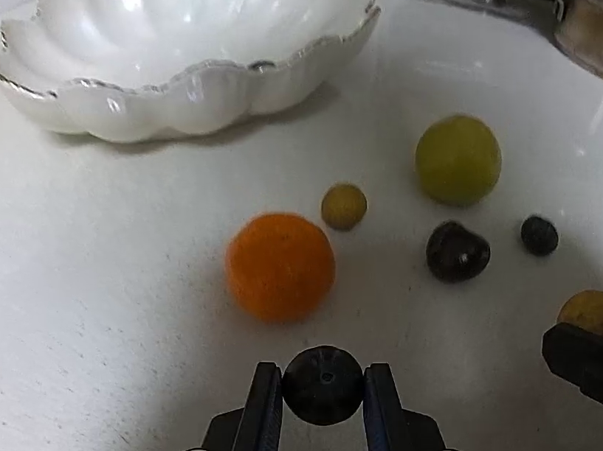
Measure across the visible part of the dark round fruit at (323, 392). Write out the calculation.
Physical size ~ 2.2 cm
Endpoints: (323, 345), (323, 424)
Apparent size = 424 - 345 = 79 px
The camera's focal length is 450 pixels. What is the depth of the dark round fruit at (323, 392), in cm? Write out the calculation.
Distance = focal length * physical size / apparent size = 450 * 2.2 / 79 = 12.5 cm
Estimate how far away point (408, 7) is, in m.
0.46
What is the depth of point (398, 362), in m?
0.18
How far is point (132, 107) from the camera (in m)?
0.20
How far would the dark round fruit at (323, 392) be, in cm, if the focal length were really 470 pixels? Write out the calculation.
Distance = focal length * physical size / apparent size = 470 * 2.2 / 79 = 13.1 cm
